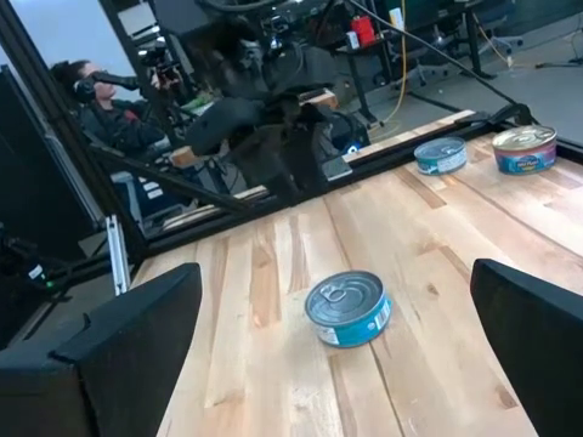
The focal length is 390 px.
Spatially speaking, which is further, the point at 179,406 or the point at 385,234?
the point at 385,234

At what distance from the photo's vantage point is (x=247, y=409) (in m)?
0.372

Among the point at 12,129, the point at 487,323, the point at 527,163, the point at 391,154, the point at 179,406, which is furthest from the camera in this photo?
the point at 12,129

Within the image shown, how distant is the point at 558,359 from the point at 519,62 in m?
5.178

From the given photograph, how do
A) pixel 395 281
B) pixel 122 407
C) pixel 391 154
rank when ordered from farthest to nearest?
pixel 391 154 → pixel 395 281 → pixel 122 407

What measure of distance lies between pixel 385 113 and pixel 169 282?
4.223m

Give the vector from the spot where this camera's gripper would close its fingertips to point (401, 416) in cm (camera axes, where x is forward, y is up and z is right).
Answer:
(20.0, -13.8, 7.1)

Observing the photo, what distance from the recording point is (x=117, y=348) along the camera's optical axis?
0.225 feet

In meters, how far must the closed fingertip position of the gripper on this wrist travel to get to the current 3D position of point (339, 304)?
0.309

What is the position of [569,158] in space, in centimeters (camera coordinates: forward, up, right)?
(54.9, 8.6, 40.0)

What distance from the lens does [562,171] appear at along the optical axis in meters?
0.530

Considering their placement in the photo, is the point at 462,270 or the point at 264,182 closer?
the point at 264,182

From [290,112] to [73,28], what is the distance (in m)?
4.054

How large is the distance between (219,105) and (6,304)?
10.283 ft

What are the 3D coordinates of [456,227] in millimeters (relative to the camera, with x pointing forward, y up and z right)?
(507, -12, 215)

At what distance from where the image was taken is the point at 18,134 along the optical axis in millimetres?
3630

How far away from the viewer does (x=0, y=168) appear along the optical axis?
3.209 metres

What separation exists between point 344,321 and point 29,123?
4383 mm

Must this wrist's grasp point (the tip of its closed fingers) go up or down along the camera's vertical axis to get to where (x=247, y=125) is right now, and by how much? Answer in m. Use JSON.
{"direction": "up", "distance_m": 0.095}

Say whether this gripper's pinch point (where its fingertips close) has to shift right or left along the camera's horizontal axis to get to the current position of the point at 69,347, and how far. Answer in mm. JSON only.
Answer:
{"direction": "left", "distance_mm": 50}

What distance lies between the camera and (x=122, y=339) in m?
0.070

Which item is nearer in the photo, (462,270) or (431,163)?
(462,270)

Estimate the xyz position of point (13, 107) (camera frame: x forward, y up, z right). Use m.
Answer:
(3.688, 1.009, -2.516)

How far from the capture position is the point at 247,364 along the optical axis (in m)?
0.426

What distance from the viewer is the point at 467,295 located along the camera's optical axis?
396 millimetres

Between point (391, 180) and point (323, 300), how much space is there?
356mm

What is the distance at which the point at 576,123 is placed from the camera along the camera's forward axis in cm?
254.6
